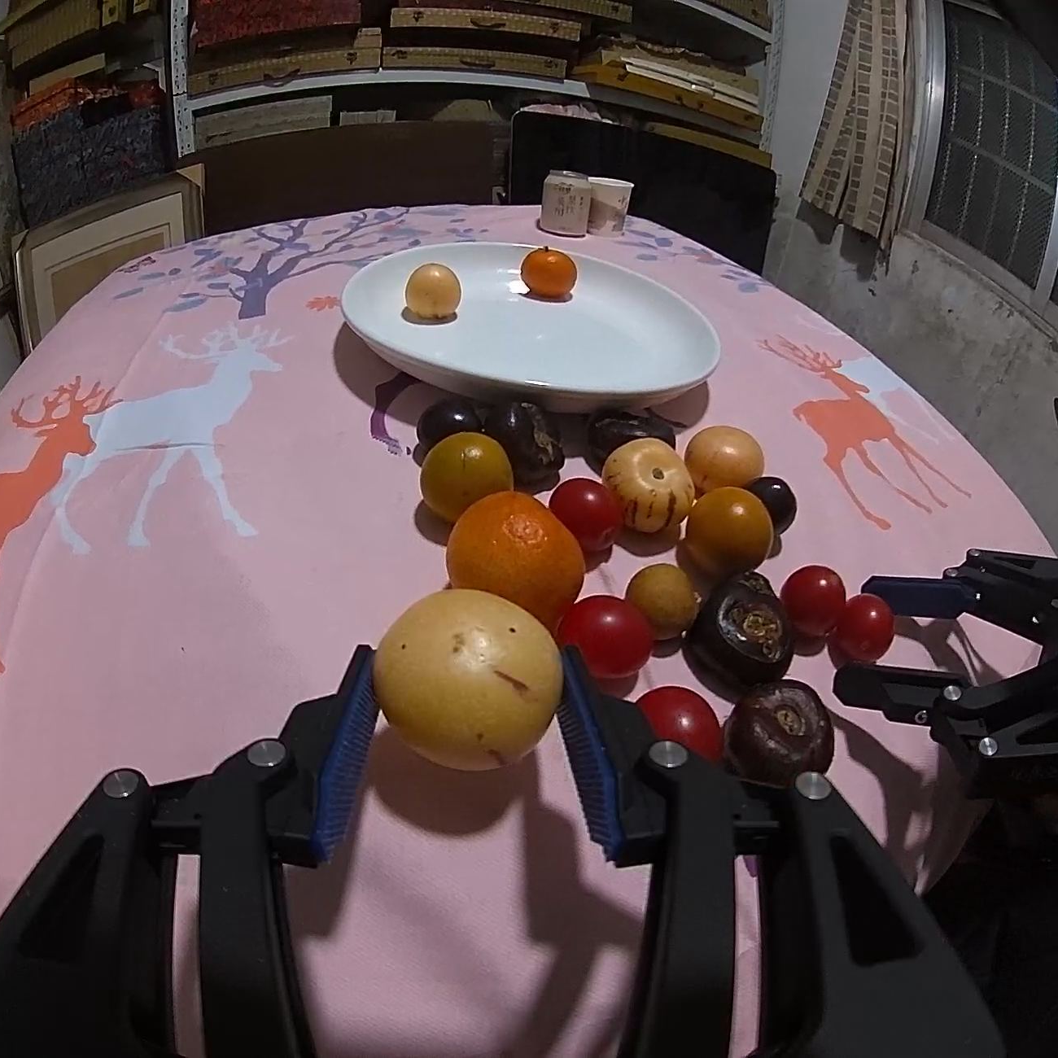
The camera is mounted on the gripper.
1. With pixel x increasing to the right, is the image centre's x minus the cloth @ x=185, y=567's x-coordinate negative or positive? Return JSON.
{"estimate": "positive"}
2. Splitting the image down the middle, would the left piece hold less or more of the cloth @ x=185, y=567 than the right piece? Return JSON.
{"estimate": "more"}
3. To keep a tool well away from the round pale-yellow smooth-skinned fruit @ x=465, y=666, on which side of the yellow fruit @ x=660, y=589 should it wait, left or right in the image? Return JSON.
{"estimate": "right"}
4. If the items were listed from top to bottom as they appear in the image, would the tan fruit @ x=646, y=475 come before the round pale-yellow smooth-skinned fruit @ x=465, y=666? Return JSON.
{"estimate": "yes"}
